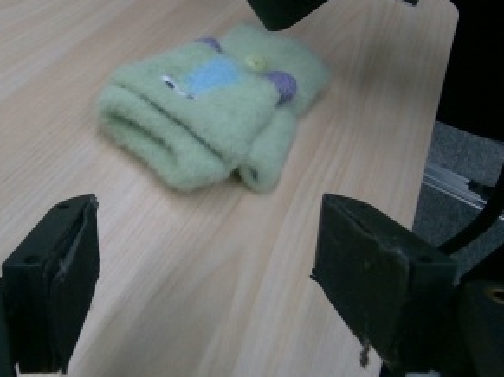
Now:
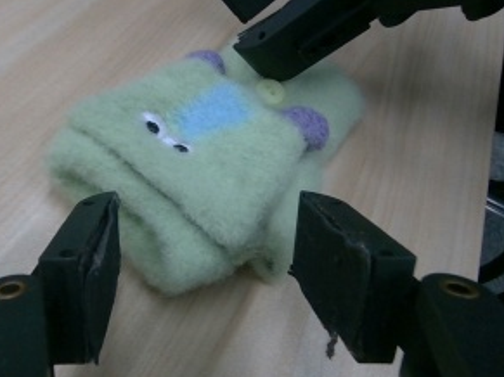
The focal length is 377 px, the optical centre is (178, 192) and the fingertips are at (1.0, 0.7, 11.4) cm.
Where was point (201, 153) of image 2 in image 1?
[203, 100]
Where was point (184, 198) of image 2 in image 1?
[192, 121]
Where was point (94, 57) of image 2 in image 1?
[124, 48]
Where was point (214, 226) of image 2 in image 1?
[213, 138]
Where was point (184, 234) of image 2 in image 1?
[193, 146]
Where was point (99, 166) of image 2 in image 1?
[134, 106]
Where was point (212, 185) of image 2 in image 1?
[211, 115]
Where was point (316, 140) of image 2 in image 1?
[287, 92]
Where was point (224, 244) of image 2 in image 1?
[220, 151]
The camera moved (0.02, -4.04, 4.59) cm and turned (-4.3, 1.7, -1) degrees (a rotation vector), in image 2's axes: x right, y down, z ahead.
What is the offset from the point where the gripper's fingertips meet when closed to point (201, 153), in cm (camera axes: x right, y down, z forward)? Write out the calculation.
Same point in image 1: (203, 100)
Lens distortion: small
Without the rotation = (203, 100) rotated by (4.3, -1.7, 1) degrees = (194, 70)
Shift in y = 70 - 153 = -83 px
Pixels from centre = 70 - 192 = -122 px
Depth = (focal length · move down - pixels from centre · move ahead) / shift = (377 · (-4.04) - (-122) · 4.59) / (-83) = (-1523.08 - (-559.98)) / (-83) = -963.1 / (-83) = 11.6 cm
Right of the camera = (x - centre x) · depth / focal length = (201 - 178) · 11.6 / 377 = 0.7 cm
Down from the camera = (y - centre y) · depth / focal length = (153 - 192) · 11.6 / 377 = -1.2 cm
Offset = (right, down, depth) - fingertips = (0.7, -1.2, 11.6) - (1.0, 0.7, 11.4) = (-0.3, -1.9, 0.2) cm
Between the fingers? maybe
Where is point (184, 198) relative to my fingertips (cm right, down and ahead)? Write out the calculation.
Same point in image 1: (192, 121)
Lens distortion: small
Without the rotation = (192, 121) rotated by (4.3, -1.7, 1) degrees = (182, 91)
Shift in y = 91 - 198 = -107 px
Pixels from centre = 91 - 192 = -101 px
Depth = (focal length · move down - pixels from centre · move ahead) / shift = (377 · (-4.04) - (-101) · 4.59) / (-107) = (-1523.08 - (-463.59)) / (-107) = -1059.49 / (-107) = 9.9 cm
Right of the camera = (x - centre x) · depth / focal length = (184 - 178) · 9.9 / 377 = 0.2 cm
Down from the camera = (y - centre y) · depth / focal length = (198 - 192) · 9.9 / 377 = 0.2 cm
Offset = (right, down, depth) - fingertips = (0.2, 0.2, 9.9) - (1.0, 0.7, 11.4) = (-0.8, -0.5, -1.5) cm
Between the fingers? yes
